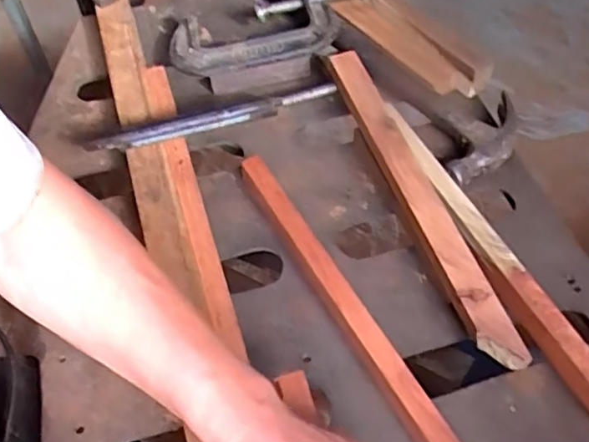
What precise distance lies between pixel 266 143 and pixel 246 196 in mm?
71

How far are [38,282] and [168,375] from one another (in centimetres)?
9.8

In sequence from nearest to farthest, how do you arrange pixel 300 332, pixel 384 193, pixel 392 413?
1. pixel 392 413
2. pixel 300 332
3. pixel 384 193

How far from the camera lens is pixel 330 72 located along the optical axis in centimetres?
67.0

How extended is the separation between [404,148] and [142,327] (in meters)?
0.330

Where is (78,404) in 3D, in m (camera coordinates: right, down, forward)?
(-0.177, 0.151, 0.502)

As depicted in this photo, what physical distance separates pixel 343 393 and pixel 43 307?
0.248 m

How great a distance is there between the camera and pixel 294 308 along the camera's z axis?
55.2 cm

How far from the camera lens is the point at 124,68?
26.86 inches

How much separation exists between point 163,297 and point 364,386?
195 millimetres

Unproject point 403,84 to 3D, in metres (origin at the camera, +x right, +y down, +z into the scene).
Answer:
(0.126, -0.158, 0.706)

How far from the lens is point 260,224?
1.976 ft

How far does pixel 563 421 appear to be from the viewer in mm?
485

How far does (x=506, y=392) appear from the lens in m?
0.502

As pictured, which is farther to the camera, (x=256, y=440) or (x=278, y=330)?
(x=278, y=330)

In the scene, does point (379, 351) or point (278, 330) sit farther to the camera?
point (278, 330)

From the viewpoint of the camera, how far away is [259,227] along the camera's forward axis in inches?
23.59

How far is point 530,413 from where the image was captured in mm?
492

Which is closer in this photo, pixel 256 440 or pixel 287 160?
pixel 256 440

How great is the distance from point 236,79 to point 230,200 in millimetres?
152

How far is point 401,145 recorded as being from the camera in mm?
601

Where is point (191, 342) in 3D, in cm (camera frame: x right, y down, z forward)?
(-6.4, 7.6, 38.0)

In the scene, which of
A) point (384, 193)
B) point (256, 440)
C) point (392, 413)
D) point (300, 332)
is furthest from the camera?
point (384, 193)
